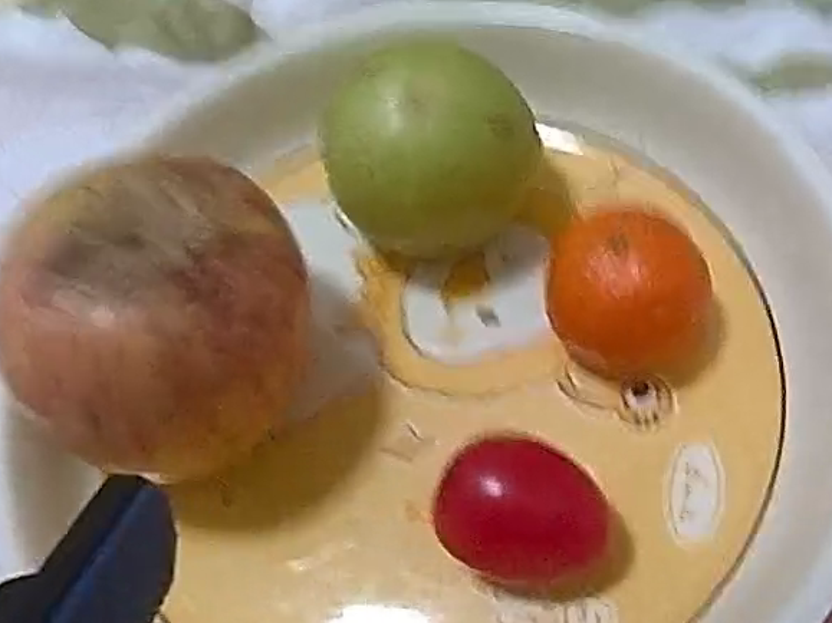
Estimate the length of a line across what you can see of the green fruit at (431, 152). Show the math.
Physical size ≈ 5.0 cm
Opposite edges: (330, 193), (532, 112)
Size in the image = √((532 - 330)² + (193 - 112)²) = 218 px
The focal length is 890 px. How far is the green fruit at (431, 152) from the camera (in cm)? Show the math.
Depth = focal length × physical size / size in the image = 890 × 5.0 / 218 = 20.4 cm
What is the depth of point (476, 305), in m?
0.215
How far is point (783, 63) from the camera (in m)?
0.438
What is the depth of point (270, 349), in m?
0.165
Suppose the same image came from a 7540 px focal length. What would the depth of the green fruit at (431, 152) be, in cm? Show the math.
Depth = focal length × physical size / size in the image = 7540 × 5.0 / 218 = 172.9 cm
